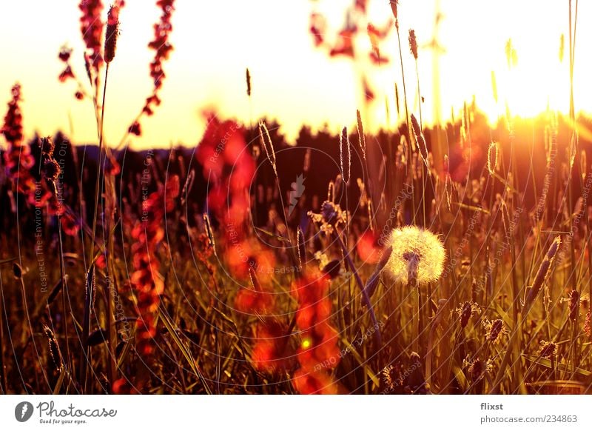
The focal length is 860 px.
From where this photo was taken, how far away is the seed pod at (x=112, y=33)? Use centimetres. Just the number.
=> 58.8
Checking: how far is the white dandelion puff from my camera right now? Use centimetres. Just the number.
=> 58.8
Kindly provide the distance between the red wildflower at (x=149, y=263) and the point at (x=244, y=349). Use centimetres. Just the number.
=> 8.9
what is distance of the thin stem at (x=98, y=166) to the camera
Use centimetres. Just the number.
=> 58.4
